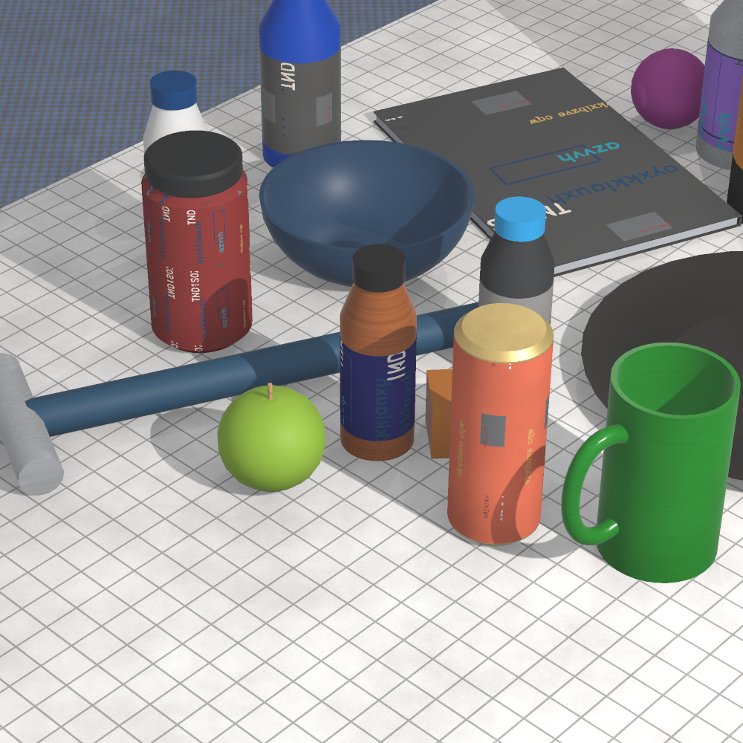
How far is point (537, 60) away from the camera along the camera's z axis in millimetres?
1603

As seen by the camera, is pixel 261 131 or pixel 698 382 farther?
pixel 261 131

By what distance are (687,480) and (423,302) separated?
311 millimetres

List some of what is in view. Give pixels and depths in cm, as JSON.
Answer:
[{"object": "jar", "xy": [197, 241], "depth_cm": 122.0}, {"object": "ball", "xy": [669, 88], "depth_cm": 147.4}]

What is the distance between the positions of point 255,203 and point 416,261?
17.8 centimetres

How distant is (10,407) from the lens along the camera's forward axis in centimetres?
118.6

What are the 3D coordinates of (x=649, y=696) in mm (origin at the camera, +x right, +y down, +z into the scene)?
(143, 167, 1033)

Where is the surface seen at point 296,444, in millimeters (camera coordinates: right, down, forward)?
(-42, 41, 1132)

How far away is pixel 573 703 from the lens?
3.377 feet

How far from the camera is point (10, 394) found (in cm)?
119.5

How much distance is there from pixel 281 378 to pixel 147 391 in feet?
0.277

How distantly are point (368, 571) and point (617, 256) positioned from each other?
1.189 feet

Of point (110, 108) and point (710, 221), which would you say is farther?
point (110, 108)

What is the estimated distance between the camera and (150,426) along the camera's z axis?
3.986 feet

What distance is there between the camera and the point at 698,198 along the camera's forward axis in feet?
4.642

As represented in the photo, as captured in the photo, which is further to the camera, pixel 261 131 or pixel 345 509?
pixel 261 131

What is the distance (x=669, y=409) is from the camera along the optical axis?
1114 millimetres

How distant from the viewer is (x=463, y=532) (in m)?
1.126
